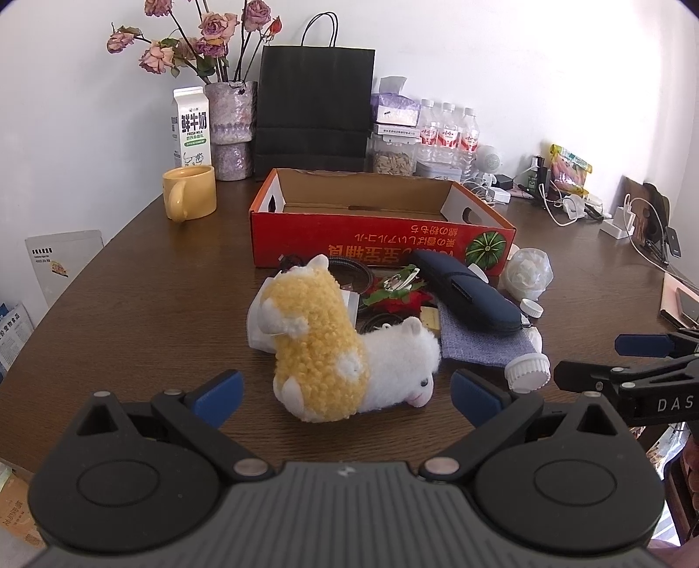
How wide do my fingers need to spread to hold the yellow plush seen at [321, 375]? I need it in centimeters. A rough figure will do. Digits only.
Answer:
5
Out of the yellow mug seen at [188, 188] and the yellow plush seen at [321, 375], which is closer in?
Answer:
yellow plush
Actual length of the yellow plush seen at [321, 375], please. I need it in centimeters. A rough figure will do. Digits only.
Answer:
10
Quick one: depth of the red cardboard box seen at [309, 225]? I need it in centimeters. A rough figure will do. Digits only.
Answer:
35
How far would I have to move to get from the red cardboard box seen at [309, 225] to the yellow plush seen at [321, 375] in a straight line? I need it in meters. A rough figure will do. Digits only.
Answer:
0.21
